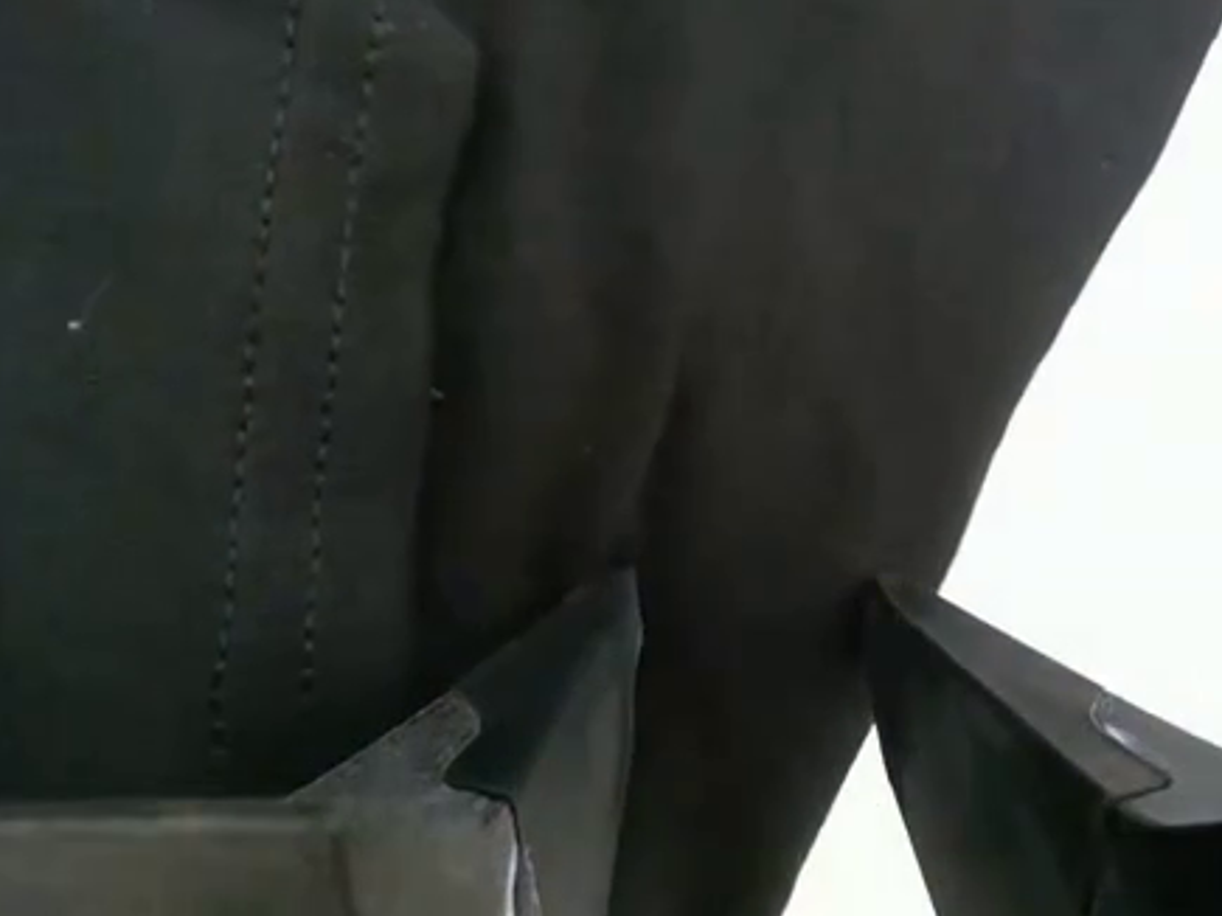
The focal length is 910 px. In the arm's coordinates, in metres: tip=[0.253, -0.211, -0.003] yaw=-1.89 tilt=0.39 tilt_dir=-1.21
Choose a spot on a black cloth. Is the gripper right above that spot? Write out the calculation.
Black cloth: at (743, 557)
Going straight down, the gripper lands at: (743, 623)
Error right in the image ≈ -0.001 m
Error up in the image ≈ 0.008 m
Image right, in the arm's axes = (cos(yaw), sin(yaw)) = (cos(-1.89), sin(-1.89)) = (-0.314, -0.949)
Image up, in the arm's axes = (-sin(yaw), cos(yaw)) = (0.949, -0.314)
Move = error right × image right + error up × image up = -0.001 × (-0.314, -0.949) + 0.008 × (0.949, -0.314) = (0.008, -0.002) m
Target = tip + move = (0.253, -0.211) + (0.008, -0.002) = (0.261, -0.213) m
Distance to move = √(0.008² + (-0.002)²) = 0.008 m
Lined up (within 0.02 m)? 0.008 < 0.02, so yes
